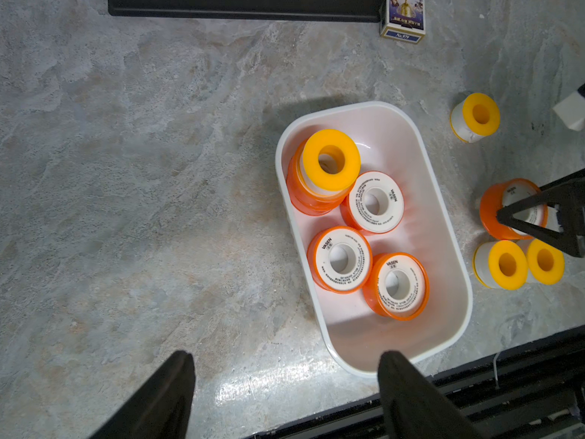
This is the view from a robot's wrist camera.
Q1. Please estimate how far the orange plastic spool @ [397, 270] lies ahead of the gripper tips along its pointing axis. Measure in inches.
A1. Approx. 6.7in

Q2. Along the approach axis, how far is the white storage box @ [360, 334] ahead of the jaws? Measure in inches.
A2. Approx. 5.3in

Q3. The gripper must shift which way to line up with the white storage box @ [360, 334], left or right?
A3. Right

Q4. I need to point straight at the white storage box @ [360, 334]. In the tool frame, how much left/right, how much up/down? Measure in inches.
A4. 3.2in right, 6.0in down

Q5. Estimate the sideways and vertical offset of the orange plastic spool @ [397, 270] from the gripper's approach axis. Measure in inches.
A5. 5.0in right, 3.8in down

